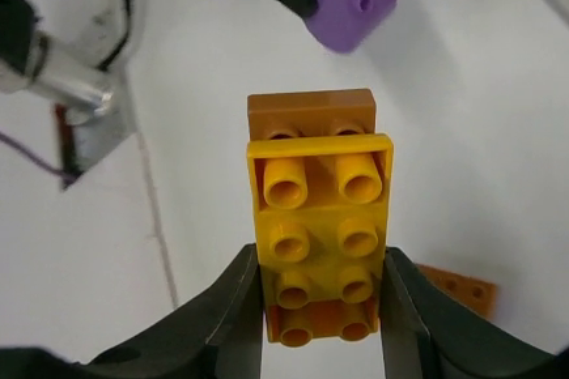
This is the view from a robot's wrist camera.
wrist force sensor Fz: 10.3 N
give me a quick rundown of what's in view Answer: Two black gripper fingers are holding yellow and orange-brown toy bricks over a white surface. Another orange-brown brick lies at the lower right, and part of a purple object shows at the top. A blurry silver cylinder and some dark cables are at the upper left.
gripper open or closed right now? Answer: The gripper is closed on something it's holding.
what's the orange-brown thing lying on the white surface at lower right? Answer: A toy building brick
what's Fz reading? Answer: Fz is reading 10.3 N.
How wide is the yellow studded plastic plate at pixel [321, 205], so I know how far to open the claw? Answer: 0.030 m
